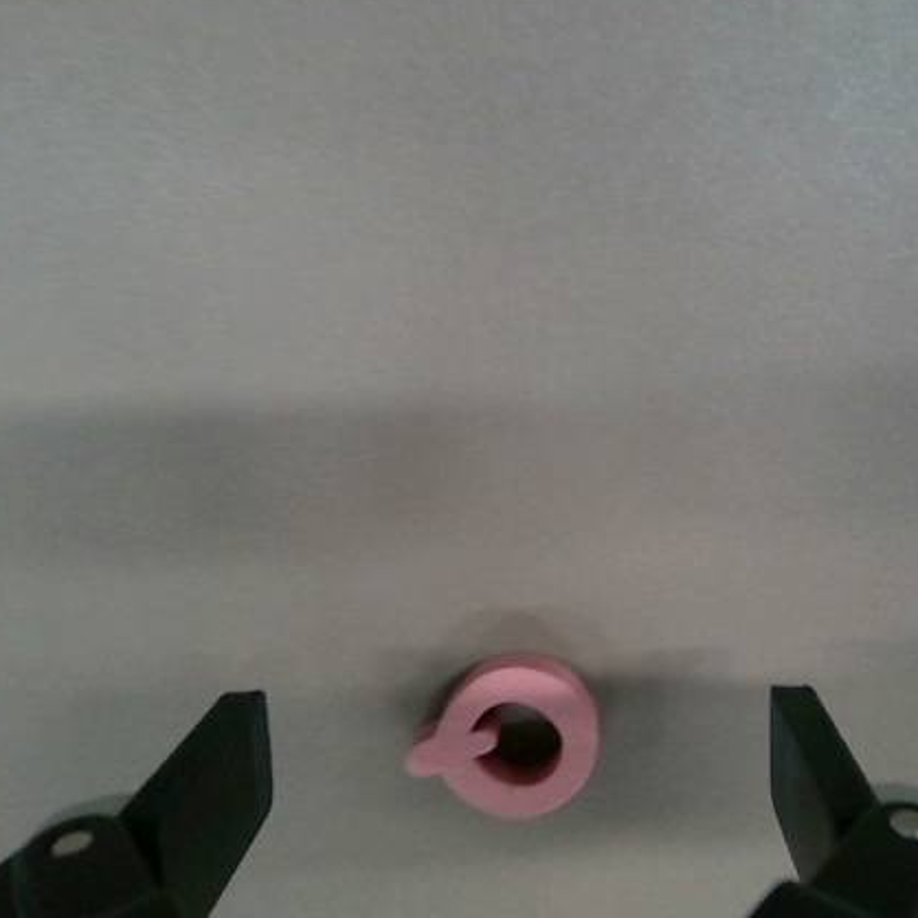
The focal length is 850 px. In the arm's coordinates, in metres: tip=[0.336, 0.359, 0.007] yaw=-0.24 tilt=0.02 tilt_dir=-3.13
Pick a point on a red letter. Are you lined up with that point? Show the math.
Red letter: pixel (556, 769)
Going straight down, the gripper lands at: (522, 686)
Error right in the picture ≈ 0.006 m
Error up in the picture ≈ -0.018 m
Picture right, in the arm's axes = (cos(yaw), sin(yaw)) = (cos(-0.24), sin(-0.24)) = (0.971, -0.238)
Picture up, in the arm's axes = (-sin(yaw), cos(yaw)) = (0.238, 0.971)
Move = error right × picture right + error up × picture up = 0.006 × (0.971, -0.238) + (-0.018) × (0.238, 0.971) = (0.002, -0.019) m
Target = tip + move = (0.336, 0.359) + (0.002, -0.019) = (0.338, 0.340) m
Distance to move = √(0.002² + (-0.019)²) = 0.019 m
Lined up (within 0.02 m)? 0.019 < 0.02, so yes
